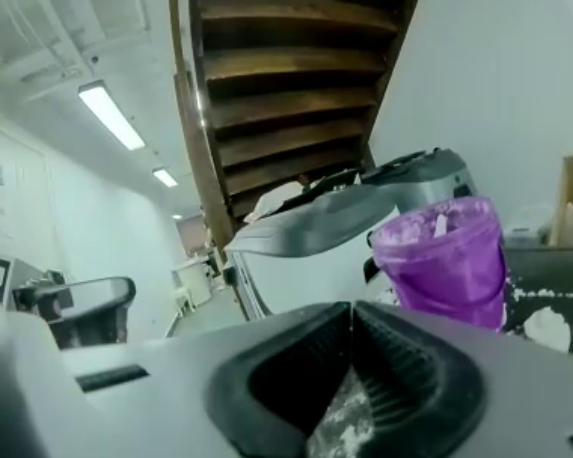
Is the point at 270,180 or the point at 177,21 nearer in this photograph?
the point at 177,21

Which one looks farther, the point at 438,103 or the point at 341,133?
the point at 341,133

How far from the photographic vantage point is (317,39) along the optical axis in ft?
3.285

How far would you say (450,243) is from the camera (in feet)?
0.600

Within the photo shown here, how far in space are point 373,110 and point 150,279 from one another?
141.70 inches

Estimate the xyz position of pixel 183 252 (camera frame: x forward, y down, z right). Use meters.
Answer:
(4.711, 0.500, -2.095)

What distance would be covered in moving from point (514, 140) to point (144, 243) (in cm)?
439.8

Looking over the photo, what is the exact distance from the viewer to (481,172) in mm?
936

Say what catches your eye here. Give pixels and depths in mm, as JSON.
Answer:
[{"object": "tub", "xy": [442, 256], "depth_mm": 188}]

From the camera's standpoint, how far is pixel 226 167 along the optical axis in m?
1.493

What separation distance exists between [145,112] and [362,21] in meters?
2.385

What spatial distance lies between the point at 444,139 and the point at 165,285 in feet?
14.042

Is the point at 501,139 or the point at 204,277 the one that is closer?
the point at 501,139

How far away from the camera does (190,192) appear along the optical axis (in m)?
4.552

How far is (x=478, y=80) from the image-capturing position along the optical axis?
2.384 ft

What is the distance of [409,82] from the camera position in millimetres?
1124

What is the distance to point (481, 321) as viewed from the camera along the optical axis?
0.194m

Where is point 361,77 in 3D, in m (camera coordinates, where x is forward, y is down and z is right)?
(1.280, -1.041, 0.468)
